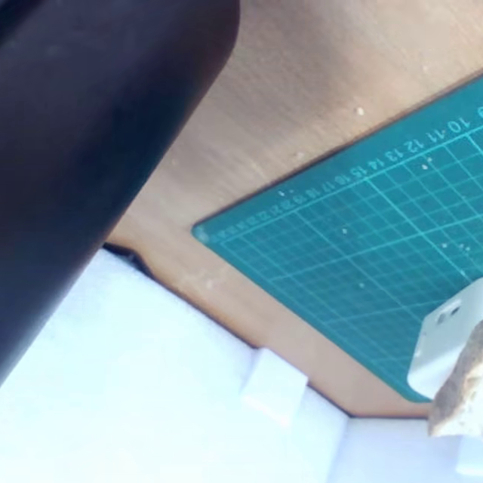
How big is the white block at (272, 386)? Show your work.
Real size ~ 6.5 cm
Edge pixels: (259, 410), (287, 362)
Size in pixels = sqrt((287 - 259)**2 + (410 - 362)**2) = 56 px
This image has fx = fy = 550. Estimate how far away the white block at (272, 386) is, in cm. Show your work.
Depth = focal length * real size / size in pixels = 550 * 6.5 / 56 = 63.8 cm
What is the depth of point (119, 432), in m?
0.541
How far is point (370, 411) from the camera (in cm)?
69.2
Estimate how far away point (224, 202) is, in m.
0.439
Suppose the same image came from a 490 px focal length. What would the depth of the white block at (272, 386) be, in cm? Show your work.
Depth = focal length * real size / size in pixels = 490 * 6.5 / 56 = 56.9 cm
